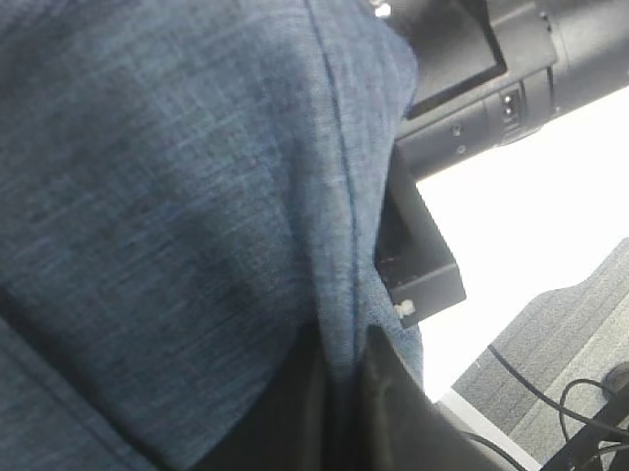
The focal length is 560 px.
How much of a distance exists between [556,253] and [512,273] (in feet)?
0.15

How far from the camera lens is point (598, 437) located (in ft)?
1.67

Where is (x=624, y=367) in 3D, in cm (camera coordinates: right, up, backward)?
(76.7, -32.7, -140.3)

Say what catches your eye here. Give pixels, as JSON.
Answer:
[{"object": "bag", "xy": [169, 189]}]

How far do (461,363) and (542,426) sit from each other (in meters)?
1.08

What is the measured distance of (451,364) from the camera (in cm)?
41.1

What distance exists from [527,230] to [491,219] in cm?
3.4

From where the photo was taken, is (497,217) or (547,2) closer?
(547,2)

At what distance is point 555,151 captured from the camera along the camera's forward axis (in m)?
0.44

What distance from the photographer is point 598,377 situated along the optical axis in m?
1.40

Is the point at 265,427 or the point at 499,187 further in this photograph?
the point at 499,187

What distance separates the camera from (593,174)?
17.57 inches

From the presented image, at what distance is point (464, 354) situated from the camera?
0.41 meters

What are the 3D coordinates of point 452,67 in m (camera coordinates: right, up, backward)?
(0.040, 0.049, -0.162)

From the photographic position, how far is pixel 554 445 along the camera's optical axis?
4.463 feet

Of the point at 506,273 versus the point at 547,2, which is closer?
the point at 547,2

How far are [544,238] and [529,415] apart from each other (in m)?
1.04

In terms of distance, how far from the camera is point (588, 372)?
4.557ft
